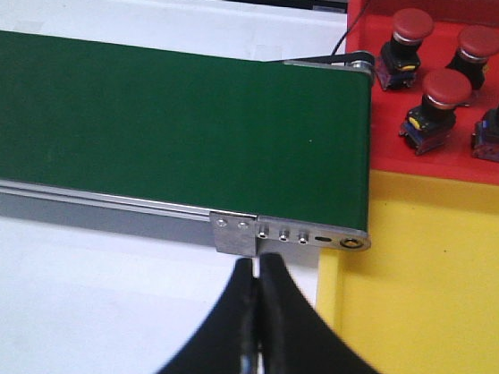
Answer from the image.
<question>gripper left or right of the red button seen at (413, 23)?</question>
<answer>left</answer>
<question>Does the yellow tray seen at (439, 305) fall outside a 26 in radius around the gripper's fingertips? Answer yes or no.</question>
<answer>no</answer>
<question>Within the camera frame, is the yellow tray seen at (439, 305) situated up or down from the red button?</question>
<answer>down</answer>
